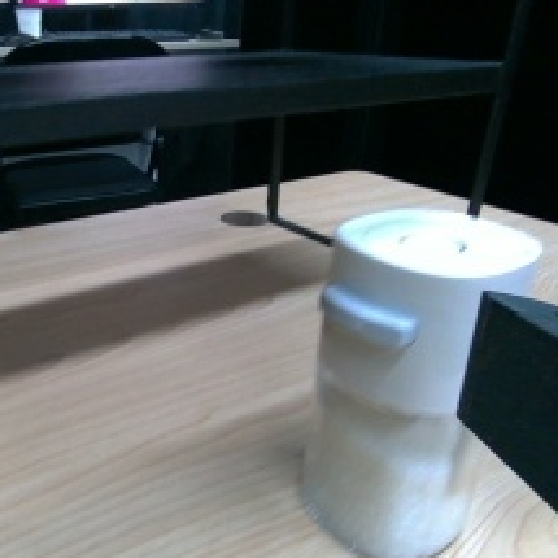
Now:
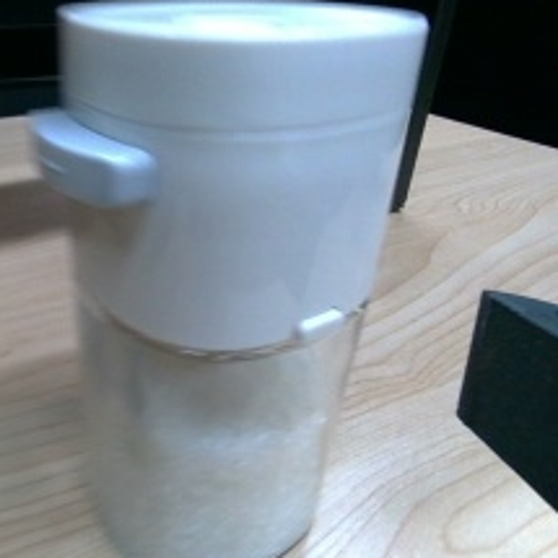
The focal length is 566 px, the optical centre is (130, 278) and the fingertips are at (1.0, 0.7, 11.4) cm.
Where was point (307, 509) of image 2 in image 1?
[463, 516]
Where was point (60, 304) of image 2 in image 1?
[229, 379]
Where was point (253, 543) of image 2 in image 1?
[436, 535]
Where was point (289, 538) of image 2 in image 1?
[452, 535]
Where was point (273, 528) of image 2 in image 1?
[446, 526]
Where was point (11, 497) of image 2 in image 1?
[259, 515]
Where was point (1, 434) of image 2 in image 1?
[231, 474]
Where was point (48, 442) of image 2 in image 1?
[266, 478]
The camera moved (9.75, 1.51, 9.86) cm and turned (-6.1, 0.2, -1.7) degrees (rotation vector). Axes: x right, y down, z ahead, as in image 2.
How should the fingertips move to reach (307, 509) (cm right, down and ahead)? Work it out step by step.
Match in image 1: (463, 516)
Lens distortion: small
Corrected for the turn = (463, 516) rotated by (6.1, -0.2, 1.7) degrees = (442, 457)
Disparity in x = 442 - 307 = 135 px
Pixels from centre = 442 - 130 = 312 px
Depth = (focal length * move right - pixels from centre * move ahead) / disparity = (566 * 9.75 - 312 * 9.86) / 135 = (5518.5 - 3076.32) / 135 = 2442.18 / 135 = 18.1 cm
Right of the camera = (x - centre x) * depth / focal length = (307 - 130) * 18.1 / 566 = 5.7 cm
Down from the camera = (y - centre y) * depth / focal length = (509 - 278) * 18.1 / 566 = 7.4 cm
From the fingertips = (right, down, depth) - fingertips = (5.7, 7.4, 18.1) - (1.0, 0.7, 11.4) = (4.7, 6.7, 6.7) cm
Between the fingers? no
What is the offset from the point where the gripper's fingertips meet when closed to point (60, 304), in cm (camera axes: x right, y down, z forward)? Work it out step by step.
Match in image 1: (229, 379)
Lens distortion: small
Corrected for the turn = (229, 379) rotated by (6.1, -0.2, 1.7) degrees = (224, 321)
Disparity in x = 224 - 60 = 164 px
Pixels from centre = 224 - 130 = 94 px
Depth = (focal length * move right - pixels from centre * move ahead) / disparity = (566 * 9.75 - 94 * 9.86) / 164 = (5518.5 - 926.84) / 164 = 4591.66 / 164 = 28.0 cm
Right of the camera = (x - centre x) * depth / focal length = (60 - 130) * 28.0 / 566 = -3.5 cm
Down from the camera = (y - centre y) * depth / focal length = (304 - 278) * 28.0 / 566 = 1.3 cm
From the fingertips = (right, down, depth) - fingertips = (-3.5, 1.3, 28.0) - (1.0, 0.7, 11.4) = (-4.5, 0.6, 16.6) cm
Between the fingers? no
